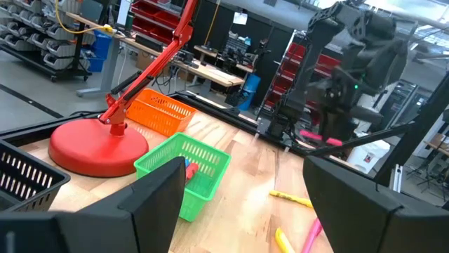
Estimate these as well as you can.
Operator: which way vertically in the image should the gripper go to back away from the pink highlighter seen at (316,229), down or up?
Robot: Up.
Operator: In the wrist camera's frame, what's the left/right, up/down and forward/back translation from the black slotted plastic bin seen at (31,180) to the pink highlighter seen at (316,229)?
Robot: Right 0.378 m / down 0.125 m / forward 0.160 m.
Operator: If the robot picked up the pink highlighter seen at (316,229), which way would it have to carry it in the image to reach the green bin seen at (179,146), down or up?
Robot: Up.
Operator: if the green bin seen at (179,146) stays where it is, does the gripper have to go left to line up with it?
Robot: Yes.
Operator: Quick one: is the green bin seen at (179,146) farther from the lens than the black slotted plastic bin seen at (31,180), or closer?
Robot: Farther.
